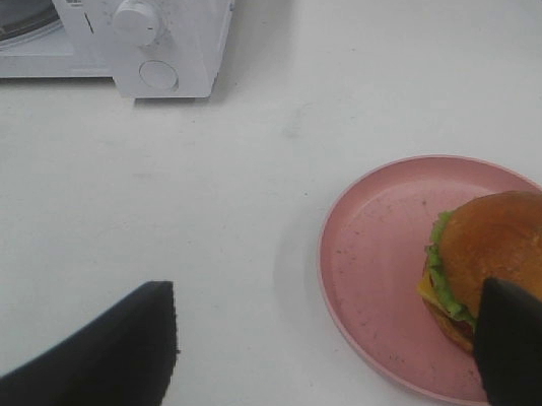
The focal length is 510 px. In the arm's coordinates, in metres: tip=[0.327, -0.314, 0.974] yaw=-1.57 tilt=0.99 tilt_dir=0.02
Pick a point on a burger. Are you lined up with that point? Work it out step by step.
Burger: at (518, 261)
Where the gripper would land if lowered straight down: below the picture
Error right in the picture ≈ 0.114 m
Error up in the picture ≈ 0.094 m
Picture right, in the arm's axes = (cos(yaw), sin(yaw)) = (cos(-1.57), sin(-1.57)) = (0.001, -1.000)
Picture up, in the arm's axes = (-sin(yaw), cos(yaw)) = (1.000, 0.001)
Move = error right · picture right + error up · picture up = 0.114 · (0.001, -1.000) + 0.094 · (1.000, 0.001) = (0.094, -0.114) m
Goal = tip + move = (0.327, -0.314) + (0.094, -0.114) = (0.421, -0.428) m
Length of the move = √(0.094² + (-0.114)²) = 0.148 m
Lined up (within 0.02 m)? 0.148 ≥ 0.02, so no
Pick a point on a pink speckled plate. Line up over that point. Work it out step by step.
Pink speckled plate: at (376, 257)
Where the gripper would land if lowered straight down: below the picture
Error right in the picture ≈ 0.042 m
Error up in the picture ≈ 0.144 m
Picture right, in the arm's axes = (cos(yaw), sin(yaw)) = (cos(-1.57), sin(-1.57)) = (0.001, -1.000)
Picture up, in the arm's axes = (-sin(yaw), cos(yaw)) = (1.000, 0.001)
Move = error right · picture right + error up · picture up = 0.042 · (0.001, -1.000) + 0.144 · (1.000, 0.001) = (0.144, -0.042) m
Goal = tip + move = (0.327, -0.314) + (0.144, -0.042) = (0.471, -0.356) m
Length of the move = √(0.144² + (-0.042)²) = 0.150 m
Lined up before moving (within 0.02 m)? 0.150 ≥ 0.02, so no
